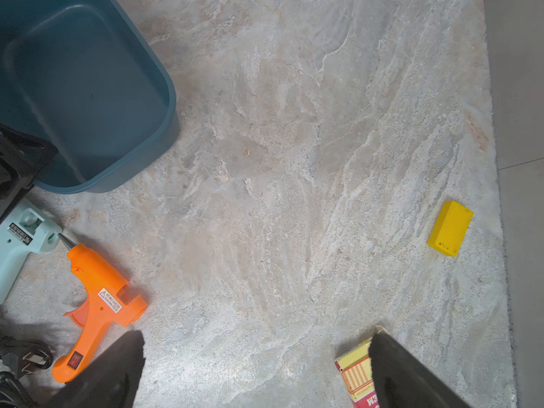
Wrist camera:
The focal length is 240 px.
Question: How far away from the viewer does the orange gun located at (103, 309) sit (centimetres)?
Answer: From where the picture was taken, the orange gun located at (103, 309) is about 27.0 cm away.

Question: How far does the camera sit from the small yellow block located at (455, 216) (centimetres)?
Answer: The small yellow block located at (455, 216) sits 30.6 cm from the camera.

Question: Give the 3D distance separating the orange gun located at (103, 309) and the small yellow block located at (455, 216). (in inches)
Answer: Taking depth into account, the orange gun located at (103, 309) and the small yellow block located at (455, 216) are 17.1 in apart.

